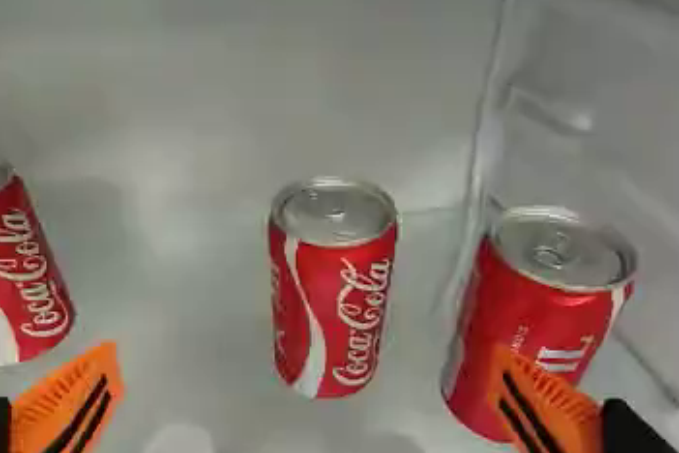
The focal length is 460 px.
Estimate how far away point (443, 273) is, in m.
0.44
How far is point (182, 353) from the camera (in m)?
0.41
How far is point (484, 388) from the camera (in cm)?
20.6
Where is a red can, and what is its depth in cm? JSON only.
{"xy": [331, 291], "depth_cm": 20.3}
